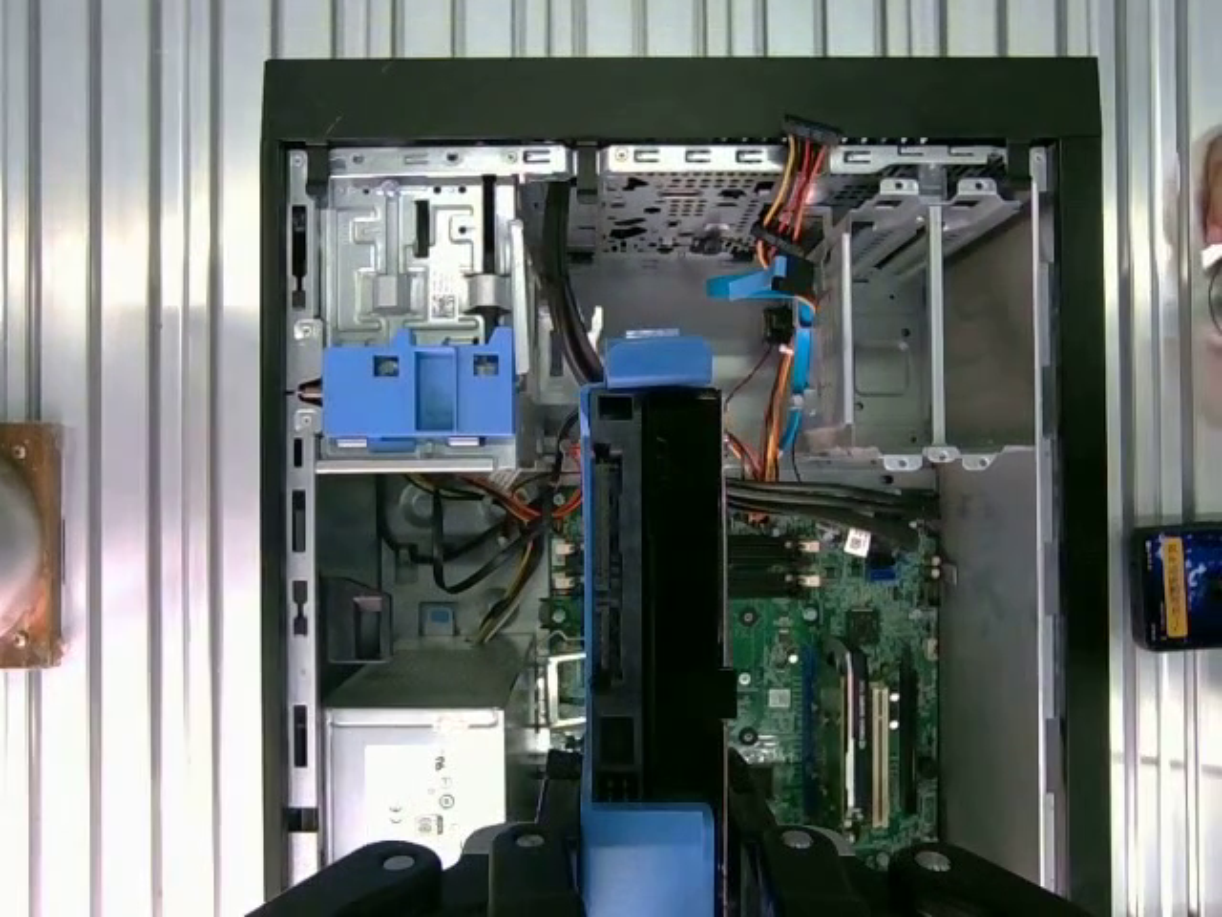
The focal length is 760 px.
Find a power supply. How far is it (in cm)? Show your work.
Location: (415, 772)
Edge pixels: (324, 746), (505, 757)
Size in pixels = sqrt((505 - 324)^2 + (757 - 746)^2) = 181 px
Actual size ≈ 7.9 cm
Distance = focal length * actual size / size in pixels = 760 * 7.9 / 181 = 33.2 cm
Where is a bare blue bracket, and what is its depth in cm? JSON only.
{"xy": [419, 394], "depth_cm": 32.2}
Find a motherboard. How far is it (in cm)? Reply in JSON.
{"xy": [842, 667], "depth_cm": 41.2}
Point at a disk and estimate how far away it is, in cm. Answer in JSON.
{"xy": [653, 591], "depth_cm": 13.3}
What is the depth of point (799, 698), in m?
0.470
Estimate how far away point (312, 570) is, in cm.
32.1
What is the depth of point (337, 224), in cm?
32.9
